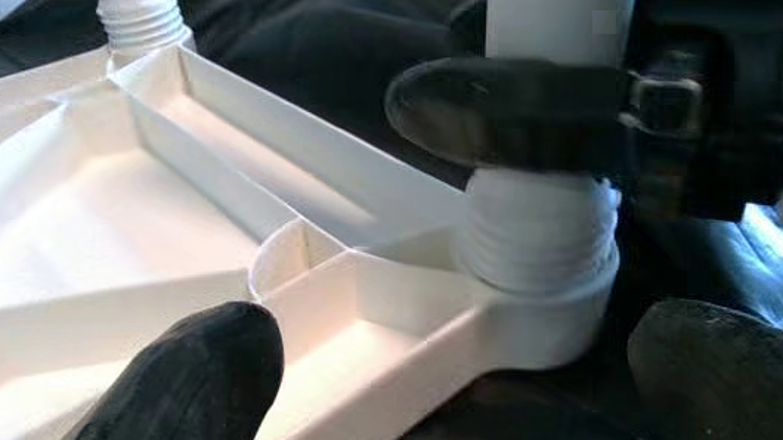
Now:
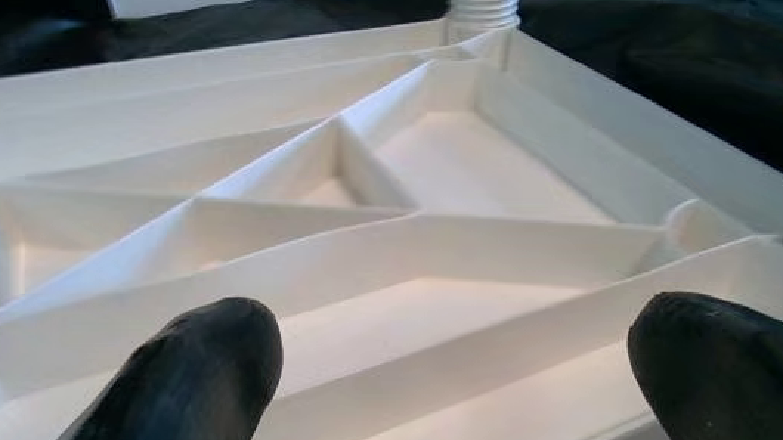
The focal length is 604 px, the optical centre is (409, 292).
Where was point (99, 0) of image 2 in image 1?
out of view
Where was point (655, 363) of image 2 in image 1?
on the gripper
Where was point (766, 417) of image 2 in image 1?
on the gripper
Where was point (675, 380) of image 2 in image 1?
on the gripper
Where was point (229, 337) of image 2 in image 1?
on the gripper
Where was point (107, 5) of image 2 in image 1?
out of view
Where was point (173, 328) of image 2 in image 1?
on the gripper
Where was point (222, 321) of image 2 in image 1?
on the gripper
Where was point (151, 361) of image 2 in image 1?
on the gripper
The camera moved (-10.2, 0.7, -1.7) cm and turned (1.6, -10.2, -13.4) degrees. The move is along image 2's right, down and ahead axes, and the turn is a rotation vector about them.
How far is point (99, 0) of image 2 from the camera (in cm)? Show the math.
Match in image 1: out of view, so can't triangulate
Depth by eye ~ 49.6 cm
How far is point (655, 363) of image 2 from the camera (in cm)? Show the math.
Match in image 1: it moves with the camera, so can't triangulate
Depth by eye ~ 9.7 cm
